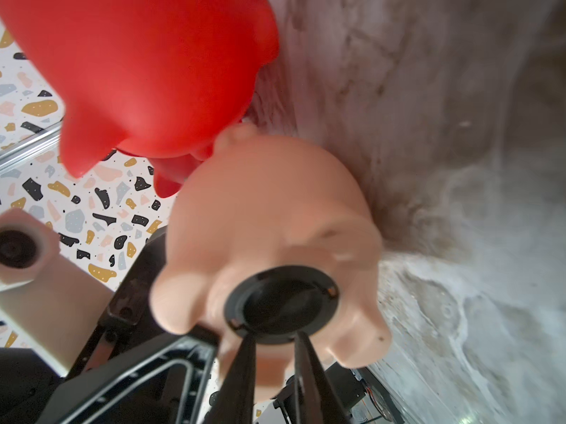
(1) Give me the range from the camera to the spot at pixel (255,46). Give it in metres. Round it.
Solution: around 0.11 m
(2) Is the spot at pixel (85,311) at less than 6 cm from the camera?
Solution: no
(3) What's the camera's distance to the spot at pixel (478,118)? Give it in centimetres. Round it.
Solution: around 6 cm
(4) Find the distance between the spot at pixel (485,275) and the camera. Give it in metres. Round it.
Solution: around 0.08 m
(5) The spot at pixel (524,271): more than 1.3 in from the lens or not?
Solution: yes
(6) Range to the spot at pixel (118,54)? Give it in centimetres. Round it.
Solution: around 8 cm
